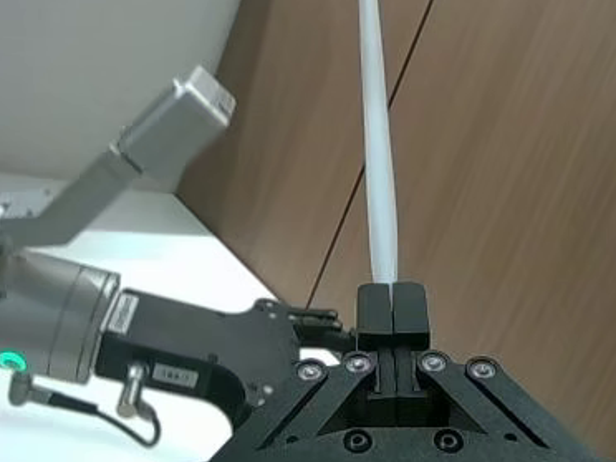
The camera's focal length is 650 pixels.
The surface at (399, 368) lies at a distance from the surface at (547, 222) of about 45 centimetres.
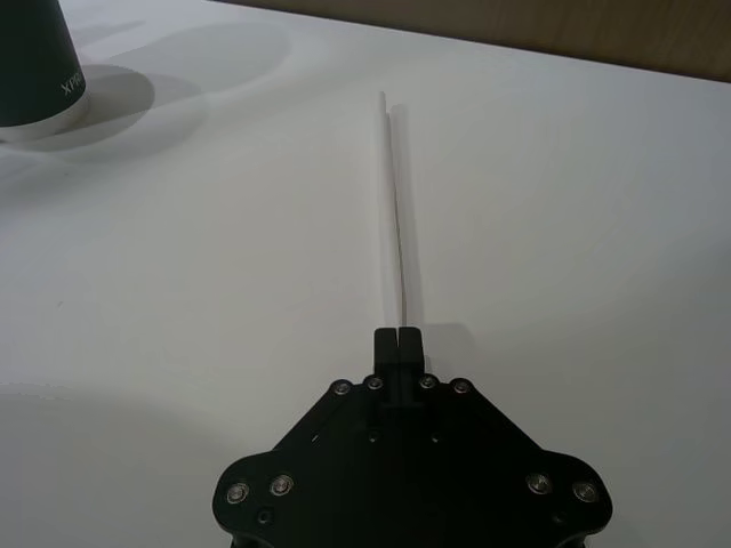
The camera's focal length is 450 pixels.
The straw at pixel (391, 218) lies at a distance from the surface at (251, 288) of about 8 centimetres.
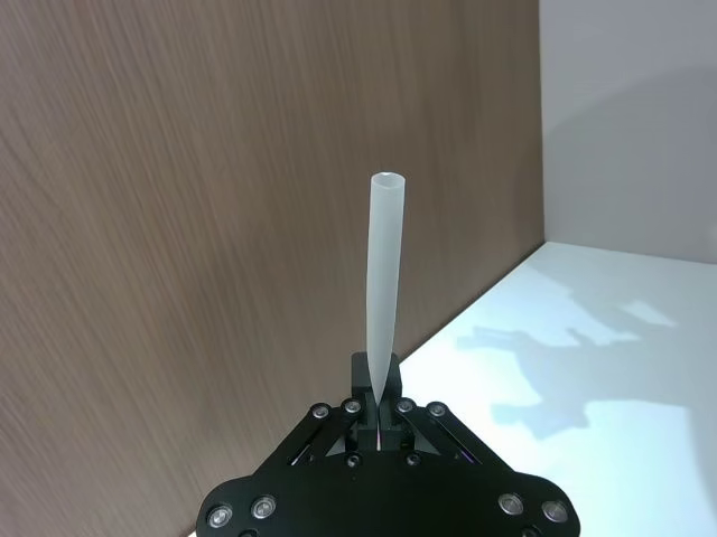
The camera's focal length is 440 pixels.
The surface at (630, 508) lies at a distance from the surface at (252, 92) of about 43 centimetres.
